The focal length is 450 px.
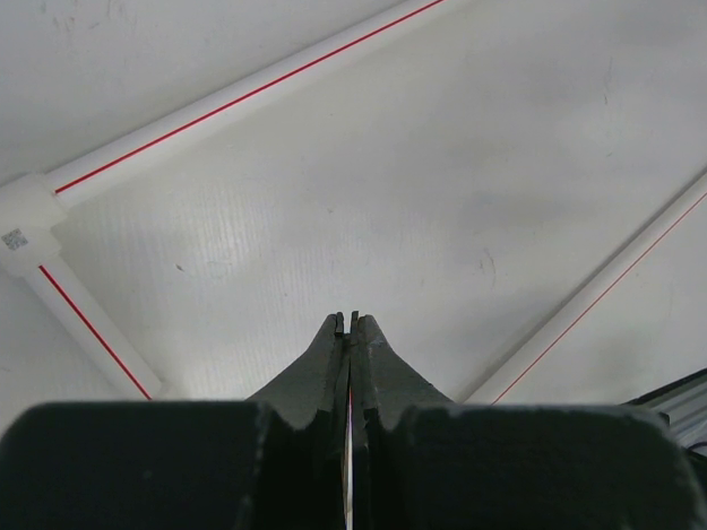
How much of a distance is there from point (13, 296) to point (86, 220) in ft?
0.22

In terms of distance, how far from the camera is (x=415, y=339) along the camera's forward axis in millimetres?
440

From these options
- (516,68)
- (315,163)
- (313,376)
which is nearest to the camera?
(313,376)

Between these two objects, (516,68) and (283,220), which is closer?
(283,220)

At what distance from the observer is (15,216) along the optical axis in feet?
0.86

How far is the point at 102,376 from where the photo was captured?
0.32m

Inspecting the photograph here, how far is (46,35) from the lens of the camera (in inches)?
11.48

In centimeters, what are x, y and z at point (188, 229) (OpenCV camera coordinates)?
(-12.6, -2.7, 33.9)

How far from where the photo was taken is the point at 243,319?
363mm

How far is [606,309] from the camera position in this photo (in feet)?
1.86

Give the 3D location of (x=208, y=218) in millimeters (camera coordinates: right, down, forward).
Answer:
(-112, -36, 345)

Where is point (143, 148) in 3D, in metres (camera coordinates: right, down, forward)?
(-0.141, -0.078, 0.298)

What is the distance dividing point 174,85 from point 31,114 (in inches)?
3.68

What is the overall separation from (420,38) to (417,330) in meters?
0.28

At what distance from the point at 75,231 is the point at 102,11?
15.0 centimetres

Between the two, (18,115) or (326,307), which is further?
(326,307)

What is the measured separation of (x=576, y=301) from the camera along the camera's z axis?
53.3 centimetres

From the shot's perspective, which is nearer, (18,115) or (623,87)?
(18,115)

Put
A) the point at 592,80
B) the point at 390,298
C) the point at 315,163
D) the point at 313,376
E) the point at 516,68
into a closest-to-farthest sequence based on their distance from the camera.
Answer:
the point at 313,376
the point at 315,163
the point at 390,298
the point at 516,68
the point at 592,80

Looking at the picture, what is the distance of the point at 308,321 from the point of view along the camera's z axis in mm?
388

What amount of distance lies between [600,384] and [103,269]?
585 millimetres

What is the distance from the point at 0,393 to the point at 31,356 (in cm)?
3.0

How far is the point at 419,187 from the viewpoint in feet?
1.40
